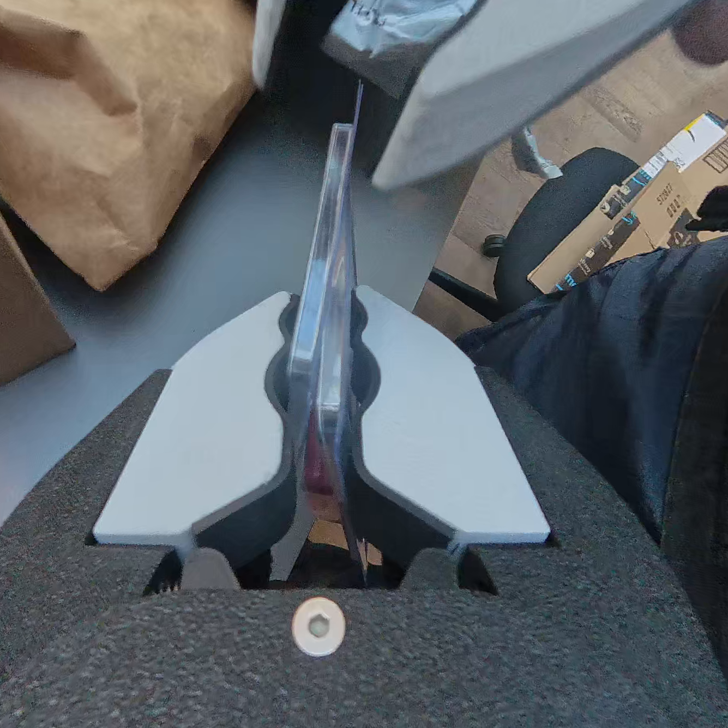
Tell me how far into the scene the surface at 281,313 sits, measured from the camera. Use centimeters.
11.1
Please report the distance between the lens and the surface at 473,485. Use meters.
0.074
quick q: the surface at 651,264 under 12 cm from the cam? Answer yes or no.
no
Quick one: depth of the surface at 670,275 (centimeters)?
23.5
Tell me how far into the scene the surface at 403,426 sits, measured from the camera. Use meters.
0.083
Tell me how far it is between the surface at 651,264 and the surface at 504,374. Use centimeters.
11.3
